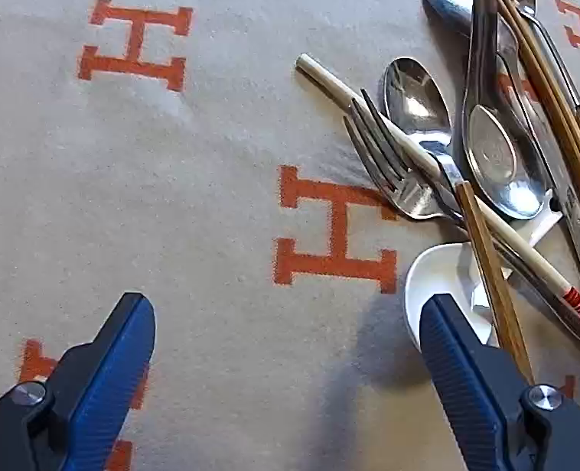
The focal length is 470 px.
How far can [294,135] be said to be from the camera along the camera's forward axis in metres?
0.180

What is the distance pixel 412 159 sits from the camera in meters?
0.179

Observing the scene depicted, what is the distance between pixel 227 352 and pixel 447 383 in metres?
0.081

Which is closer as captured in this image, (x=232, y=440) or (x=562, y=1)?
(x=232, y=440)

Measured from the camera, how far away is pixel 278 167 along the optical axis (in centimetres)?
17.6

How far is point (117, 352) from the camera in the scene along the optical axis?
0.300 ft

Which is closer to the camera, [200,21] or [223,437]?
[223,437]

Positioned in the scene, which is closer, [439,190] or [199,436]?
[199,436]

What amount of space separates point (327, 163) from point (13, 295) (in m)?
0.128

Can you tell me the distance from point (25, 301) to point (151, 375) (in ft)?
0.170

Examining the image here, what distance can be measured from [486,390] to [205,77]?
0.505ft

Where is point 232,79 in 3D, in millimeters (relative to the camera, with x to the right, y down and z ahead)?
(-23, -63, 182)

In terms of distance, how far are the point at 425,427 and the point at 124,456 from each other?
0.106m

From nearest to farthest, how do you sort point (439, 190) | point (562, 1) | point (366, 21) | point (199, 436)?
point (199, 436), point (439, 190), point (366, 21), point (562, 1)

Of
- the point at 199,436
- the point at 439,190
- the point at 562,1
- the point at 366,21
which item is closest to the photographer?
the point at 199,436

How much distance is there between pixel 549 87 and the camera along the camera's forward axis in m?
0.207

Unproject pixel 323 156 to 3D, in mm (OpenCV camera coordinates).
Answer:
(13, -30, 180)

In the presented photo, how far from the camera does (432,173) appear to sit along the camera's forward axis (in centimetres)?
17.7

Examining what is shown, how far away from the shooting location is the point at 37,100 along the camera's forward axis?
0.543ft

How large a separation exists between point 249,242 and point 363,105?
7.2 cm

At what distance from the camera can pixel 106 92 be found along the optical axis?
6.75 inches

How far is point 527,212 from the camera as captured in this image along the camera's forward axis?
0.602ft

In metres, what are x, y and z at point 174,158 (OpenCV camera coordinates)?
(-0.043, -0.028, 0.170)
